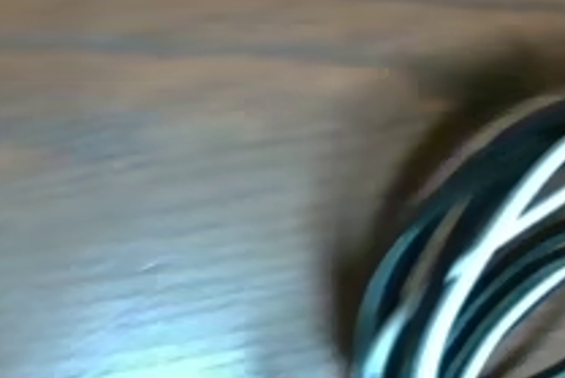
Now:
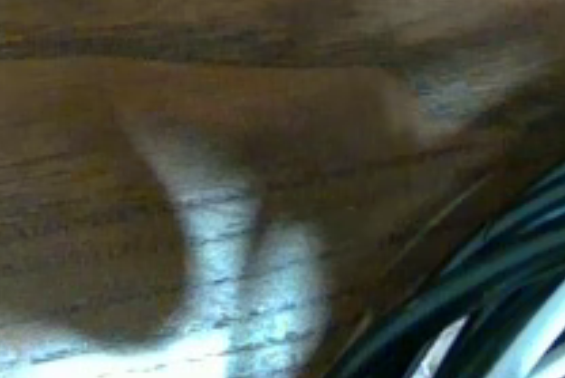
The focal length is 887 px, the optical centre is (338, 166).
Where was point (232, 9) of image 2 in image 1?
[324, 34]
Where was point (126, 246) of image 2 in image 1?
[262, 161]
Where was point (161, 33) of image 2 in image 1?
[288, 46]
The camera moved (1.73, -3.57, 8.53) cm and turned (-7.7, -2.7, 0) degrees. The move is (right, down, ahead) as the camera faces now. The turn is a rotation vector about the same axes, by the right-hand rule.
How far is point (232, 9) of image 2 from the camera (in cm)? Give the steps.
Match in image 1: (324, 34)
Lens distortion: small
Corrected for the turn = (324, 34) rotated by (7.7, 2.7, 0) degrees = (366, -91)
Shift in x = 366 − 232 = 134 px
Pixels from centre = 366 − 338 = 28 px
Depth = (focal length × move right − pixels from centre × move ahead) ÷ shift = (887 × 1.73 − 28 × 8.53) ÷ 134 = (1534.51 − 238.84) ÷ 134 = 1295.67 ÷ 134 = 9.7 cm
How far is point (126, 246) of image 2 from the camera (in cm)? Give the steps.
Match in image 1: (262, 161)
Lens distortion: small
Corrected for the turn = (262, 161) rotated by (7.7, 2.7, 0) degrees = (303, 41)
Shift in y = 41 − 246 = -205 px
Pixels from centre = 41 − 166 = -125 px
Depth = (focal length × move down − pixels from centre × move ahead) ÷ shift = (887 × (-3.57) − (-125) × 8.53) ÷ (-205) = (-3166.59 − (-1066.25)) ÷ (-205) = -2100.34 ÷ (-205) = 10.2 cm
